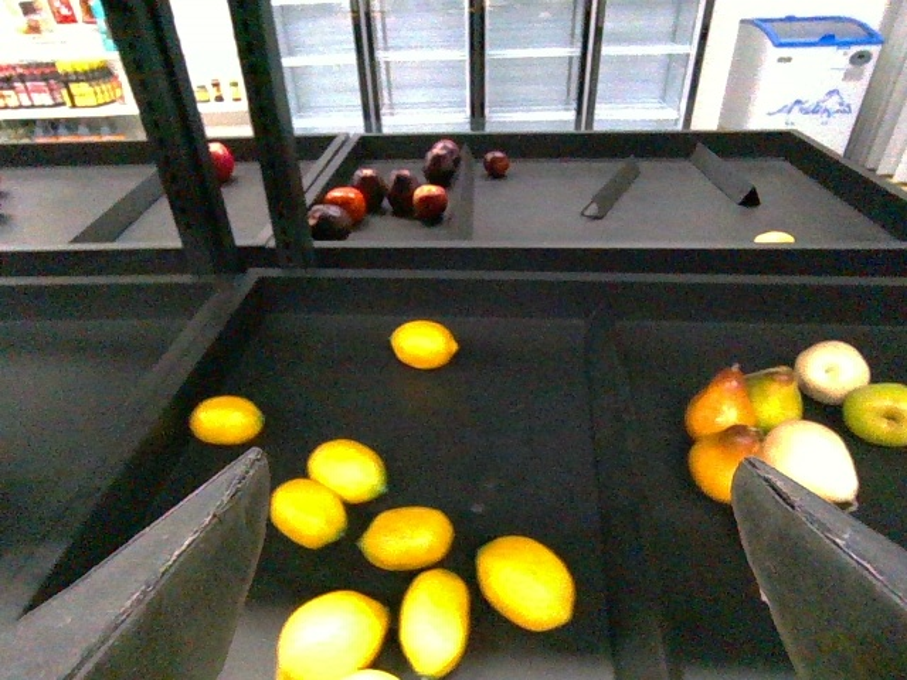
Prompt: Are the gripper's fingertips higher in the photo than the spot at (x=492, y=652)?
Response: Yes.

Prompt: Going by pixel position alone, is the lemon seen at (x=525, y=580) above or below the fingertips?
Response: In the photo, the lemon seen at (x=525, y=580) is below the fingertips.

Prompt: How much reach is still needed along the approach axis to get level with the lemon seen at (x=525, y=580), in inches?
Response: Looking down the gripper's axis, the fingertips are behind the lemon seen at (x=525, y=580) by 9.0 inches.

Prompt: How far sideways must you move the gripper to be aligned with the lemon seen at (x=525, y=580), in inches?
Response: In the left-right direction, the lemon seen at (x=525, y=580) is displaced from the claw by 2.0 inches to the right.

